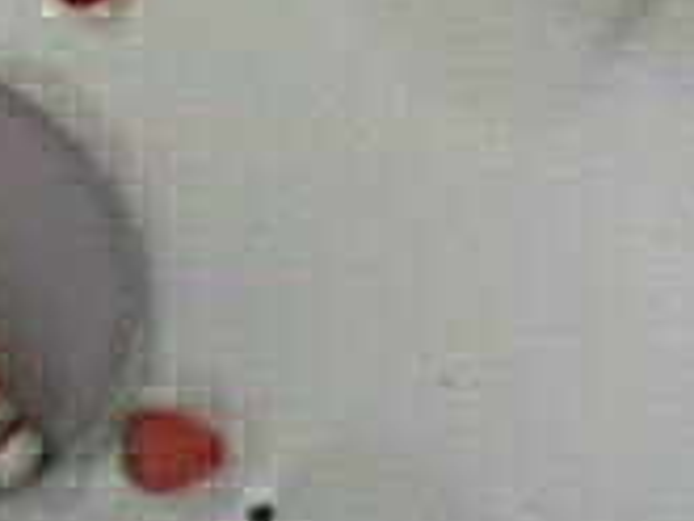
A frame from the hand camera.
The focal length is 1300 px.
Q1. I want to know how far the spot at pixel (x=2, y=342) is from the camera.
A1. 21.8 in.

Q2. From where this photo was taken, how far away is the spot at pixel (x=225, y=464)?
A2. 22.1 in.

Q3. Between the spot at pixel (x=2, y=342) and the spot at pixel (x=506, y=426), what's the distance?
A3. 8.8 in.

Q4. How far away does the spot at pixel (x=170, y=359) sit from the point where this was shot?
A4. 22.2 in.

